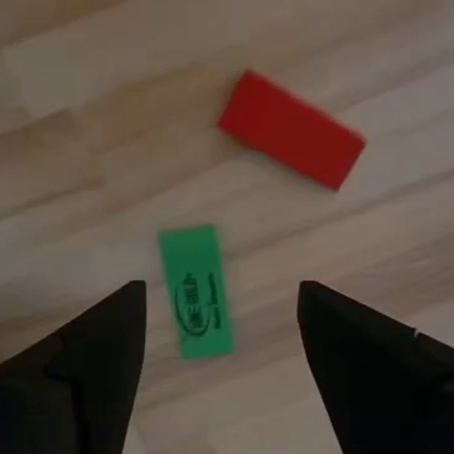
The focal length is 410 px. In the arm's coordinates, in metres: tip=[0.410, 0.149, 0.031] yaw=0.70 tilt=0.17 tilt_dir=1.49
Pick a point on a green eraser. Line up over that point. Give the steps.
Green eraser: at (189, 246)
Spot straight below the gripper: (207, 262)
Offset right in the picture: about -0.005 m
Offset up in the picture: about 0.006 m
Picture right, in the arm's axes = (cos(yaw), sin(yaw)) = (cos(0.70), sin(0.70)) = (0.765, 0.644)
Picture up, in the arm's axes = (-sin(yaw), cos(yaw)) = (-0.644, 0.765)
Move = offset right * picture right + offset up * picture up = -0.005 * (0.765, 0.644) + 0.006 * (-0.644, 0.765) = (-0.008, 0.001) m
Goal = tip + move = (0.410, 0.149) + (-0.008, 0.001) = (0.402, 0.150) m
Length of the move = sqrt((-0.008)^2 + 0.001^2) = 0.008 m
Lined up to begin with (within 0.02 m)? 0.008 < 0.02, so yes
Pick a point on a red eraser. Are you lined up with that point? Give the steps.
Red eraser: at (279, 125)
Spot straight below the gripper: (207, 262)
Offset right in the picture: about 0.023 m
Offset up in the picture: about 0.047 m
Picture right, in the arm's axes = (cos(yaw), sin(yaw)) = (cos(0.70), sin(0.70)) = (0.765, 0.644)
Picture up, in the arm's axes = (-sin(yaw), cos(yaw)) = (-0.644, 0.765)
Move = offset right * picture right + offset up * picture up = 0.023 * (0.765, 0.644) + 0.047 * (-0.644, 0.765) = (-0.013, 0.051) m
Goal = tip + move = (0.410, 0.149) + (-0.013, 0.051) = (0.397, 0.200) m
Length of the move = sqrt((-0.013)^2 + 0.051^2) = 0.053 m
Lined up (within 0.02 m)? 0.053 >= 0.02, so no
